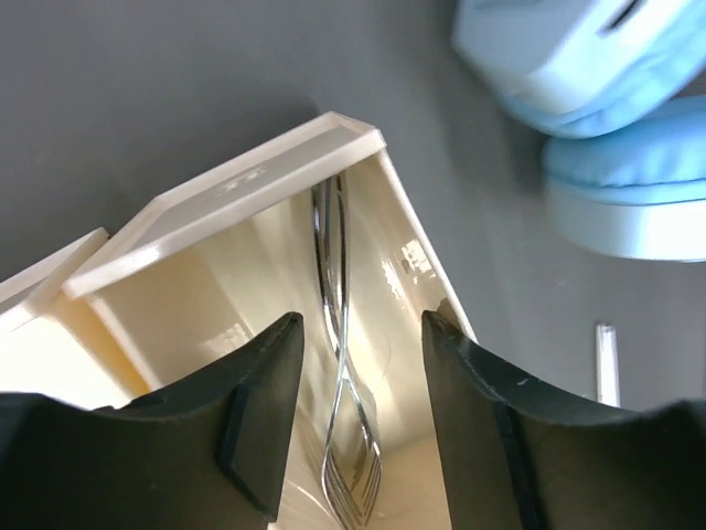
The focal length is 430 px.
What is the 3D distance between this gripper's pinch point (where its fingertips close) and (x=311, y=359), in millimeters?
53

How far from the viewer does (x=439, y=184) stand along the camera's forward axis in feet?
0.609

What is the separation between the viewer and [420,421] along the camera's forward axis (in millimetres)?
219

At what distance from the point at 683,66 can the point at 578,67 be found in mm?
28

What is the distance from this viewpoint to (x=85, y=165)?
145 mm

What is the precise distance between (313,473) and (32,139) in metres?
0.174

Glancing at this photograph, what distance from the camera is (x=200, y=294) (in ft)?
0.538

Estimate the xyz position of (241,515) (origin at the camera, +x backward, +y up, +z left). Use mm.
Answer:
(-82, -48, 23)

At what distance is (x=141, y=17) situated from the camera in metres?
0.137

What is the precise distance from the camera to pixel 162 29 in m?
0.140

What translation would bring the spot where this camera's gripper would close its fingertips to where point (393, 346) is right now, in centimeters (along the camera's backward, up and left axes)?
(-4.9, -1.8, -1.5)

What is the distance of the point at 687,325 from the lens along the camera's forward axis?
0.864 feet

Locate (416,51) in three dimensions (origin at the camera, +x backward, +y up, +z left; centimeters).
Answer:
(-16.5, 8.3, -2.2)

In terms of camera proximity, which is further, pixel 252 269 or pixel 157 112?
pixel 252 269

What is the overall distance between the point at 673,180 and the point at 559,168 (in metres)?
0.038

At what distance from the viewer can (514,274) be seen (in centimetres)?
21.2

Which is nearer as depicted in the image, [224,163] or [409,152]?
[224,163]

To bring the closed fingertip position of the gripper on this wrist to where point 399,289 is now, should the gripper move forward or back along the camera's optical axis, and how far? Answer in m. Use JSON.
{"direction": "forward", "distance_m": 0.038}

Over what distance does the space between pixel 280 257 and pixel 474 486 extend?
11.2 cm

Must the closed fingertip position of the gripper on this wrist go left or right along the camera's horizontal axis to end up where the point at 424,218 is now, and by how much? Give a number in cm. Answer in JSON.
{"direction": "right", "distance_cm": 2.8}

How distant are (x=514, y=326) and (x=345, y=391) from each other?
0.307ft

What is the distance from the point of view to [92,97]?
5.51 inches

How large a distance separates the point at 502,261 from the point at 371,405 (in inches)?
3.72

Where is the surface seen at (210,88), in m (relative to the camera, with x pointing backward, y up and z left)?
(-0.149, 0.062, 0.052)

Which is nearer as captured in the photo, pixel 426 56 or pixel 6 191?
pixel 6 191

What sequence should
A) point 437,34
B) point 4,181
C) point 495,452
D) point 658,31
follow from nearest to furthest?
point 495,452
point 658,31
point 4,181
point 437,34

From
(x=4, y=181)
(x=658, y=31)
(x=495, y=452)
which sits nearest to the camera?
(x=495, y=452)
